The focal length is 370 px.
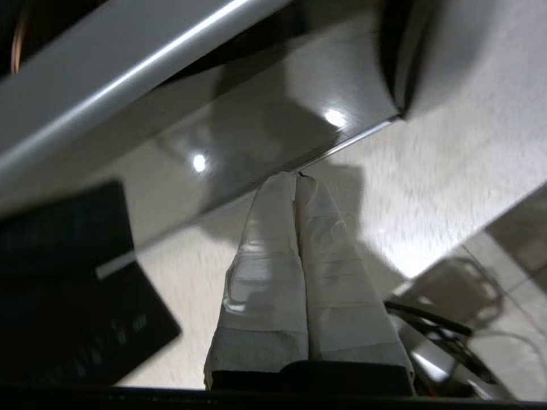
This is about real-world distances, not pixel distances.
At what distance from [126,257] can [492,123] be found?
411 millimetres

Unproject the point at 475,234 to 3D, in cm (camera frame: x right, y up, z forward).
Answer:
(19.1, -2.8, 35.7)

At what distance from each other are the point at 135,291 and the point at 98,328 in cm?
6.9

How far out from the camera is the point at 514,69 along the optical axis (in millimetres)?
353

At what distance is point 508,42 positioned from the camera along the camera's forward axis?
355mm

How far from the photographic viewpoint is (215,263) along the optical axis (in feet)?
1.343

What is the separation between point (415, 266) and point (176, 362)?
28.1 centimetres

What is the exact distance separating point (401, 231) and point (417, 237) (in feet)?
0.052

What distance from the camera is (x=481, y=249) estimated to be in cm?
35.8

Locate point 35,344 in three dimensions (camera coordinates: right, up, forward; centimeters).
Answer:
(-30.8, -17.9, 45.5)

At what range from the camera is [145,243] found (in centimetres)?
41.0

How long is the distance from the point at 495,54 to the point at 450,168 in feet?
0.377

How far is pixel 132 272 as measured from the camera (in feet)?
1.405

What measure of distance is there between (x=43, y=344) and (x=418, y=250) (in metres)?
0.464

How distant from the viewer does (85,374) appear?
0.439m

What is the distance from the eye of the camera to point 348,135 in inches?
14.73

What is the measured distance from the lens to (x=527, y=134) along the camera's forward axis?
349 mm

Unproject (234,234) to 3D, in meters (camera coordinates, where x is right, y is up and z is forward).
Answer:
(-0.044, -0.032, 0.403)
